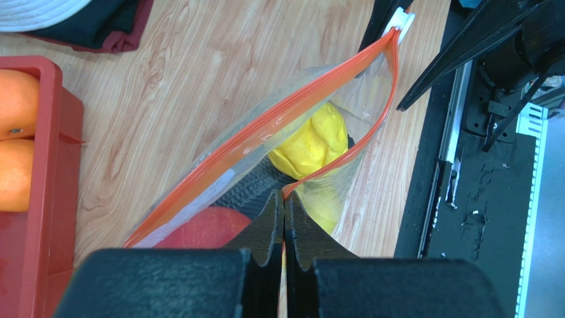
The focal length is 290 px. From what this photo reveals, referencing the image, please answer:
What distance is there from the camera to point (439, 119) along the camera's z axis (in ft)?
1.308

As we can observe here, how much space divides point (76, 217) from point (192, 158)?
14.9 cm

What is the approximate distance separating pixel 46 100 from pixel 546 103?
61.8cm

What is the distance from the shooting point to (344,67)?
0.136 meters

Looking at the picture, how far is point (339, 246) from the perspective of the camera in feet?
0.252

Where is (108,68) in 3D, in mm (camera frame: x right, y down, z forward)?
(-235, -123, 375)

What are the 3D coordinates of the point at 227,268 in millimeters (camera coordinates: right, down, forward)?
(-7, 12, 32)

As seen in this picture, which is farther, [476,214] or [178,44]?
[178,44]

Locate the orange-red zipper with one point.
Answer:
(291, 106)

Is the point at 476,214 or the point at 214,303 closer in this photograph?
the point at 214,303

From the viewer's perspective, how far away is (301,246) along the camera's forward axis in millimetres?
79

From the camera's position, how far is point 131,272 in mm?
32

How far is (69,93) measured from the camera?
1.089 feet

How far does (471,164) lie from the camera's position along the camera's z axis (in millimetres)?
379

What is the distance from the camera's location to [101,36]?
352 millimetres

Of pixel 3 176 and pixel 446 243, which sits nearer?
pixel 3 176

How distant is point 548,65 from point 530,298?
27.3cm

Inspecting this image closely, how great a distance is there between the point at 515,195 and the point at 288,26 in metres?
0.380

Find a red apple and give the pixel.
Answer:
[199,229]
